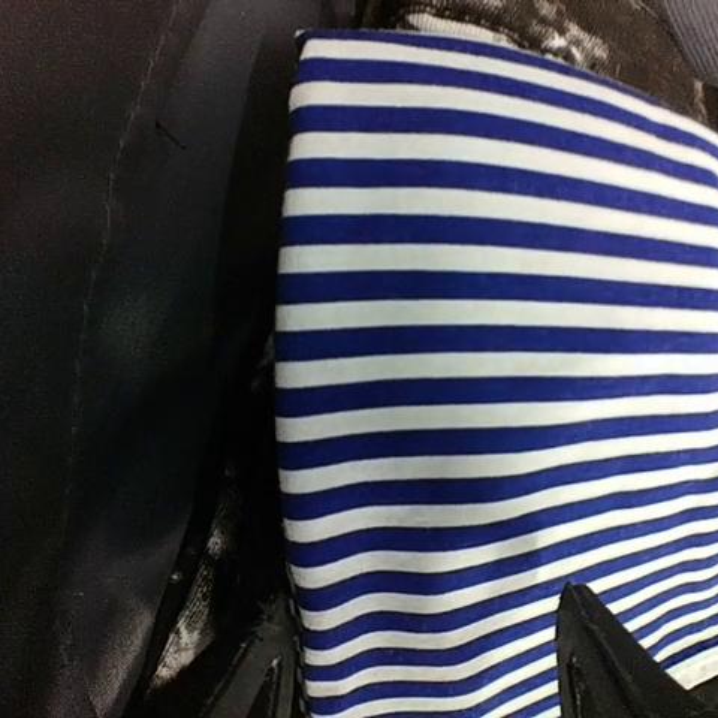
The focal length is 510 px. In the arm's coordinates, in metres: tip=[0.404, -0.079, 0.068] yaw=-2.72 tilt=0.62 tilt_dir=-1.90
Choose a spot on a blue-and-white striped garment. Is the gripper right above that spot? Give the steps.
Blue-and-white striped garment: at (570, 320)
Going straight down, the gripper lands at: (427, 613)
Gap right in the picture ≈ 0.026 m
Gap up in the picture ≈ 0.058 m
Picture right, in the arm's axes = (cos(yaw), sin(yaw)) = (cos(-2.72), sin(-2.72)) = (-0.912, -0.409)
Picture up, in the arm's axes = (-sin(yaw), cos(yaw)) = (0.409, -0.912)
Move = gap right × picture right + gap up × picture up = 0.026 × (-0.912, -0.409) + 0.058 × (0.409, -0.912) = (0.000, -0.064) m
Target = tip + move = (0.404, -0.079) + (0.000, -0.064) = (0.404, -0.143) m
Length of the move = √(0.000² + (-0.064)²) = 0.064 m
Lined up (within 0.02 m)? 0.064 ≥ 0.02, so no
